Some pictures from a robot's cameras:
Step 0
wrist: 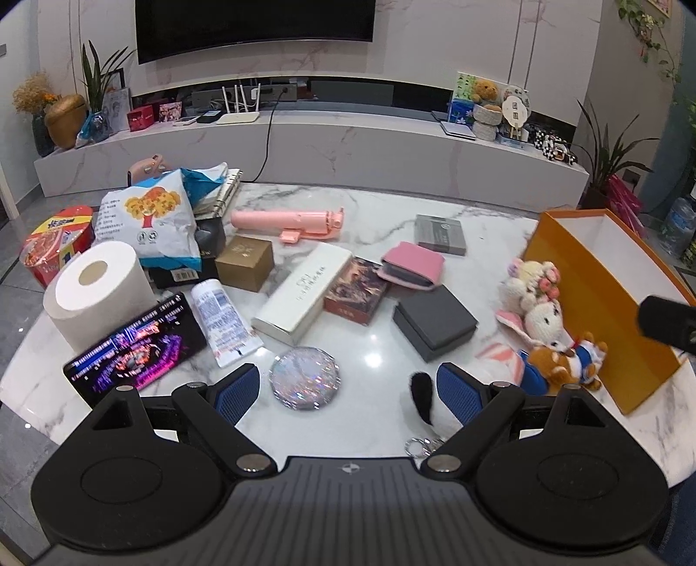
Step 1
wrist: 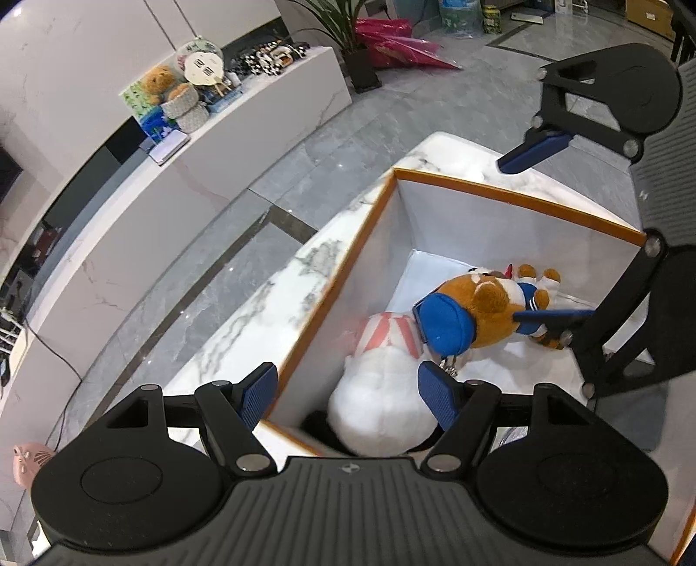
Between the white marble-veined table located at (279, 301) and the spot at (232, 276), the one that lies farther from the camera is the spot at (232, 276).
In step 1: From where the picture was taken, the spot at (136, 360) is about 94.8 cm away.
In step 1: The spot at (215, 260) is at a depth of 103.6 cm.
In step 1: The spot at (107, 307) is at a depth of 96.9 cm.
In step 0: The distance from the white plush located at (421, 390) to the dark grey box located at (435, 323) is 9.1 cm.
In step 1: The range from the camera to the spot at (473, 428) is 7.3 cm.
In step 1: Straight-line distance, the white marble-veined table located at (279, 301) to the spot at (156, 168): 90.7 cm.
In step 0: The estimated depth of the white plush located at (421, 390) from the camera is 28.1 cm.
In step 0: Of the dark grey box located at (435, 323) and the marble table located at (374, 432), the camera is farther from the dark grey box.
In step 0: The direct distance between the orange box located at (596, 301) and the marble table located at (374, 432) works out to 31.6 cm.
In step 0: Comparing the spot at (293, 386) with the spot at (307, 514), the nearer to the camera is the spot at (307, 514).
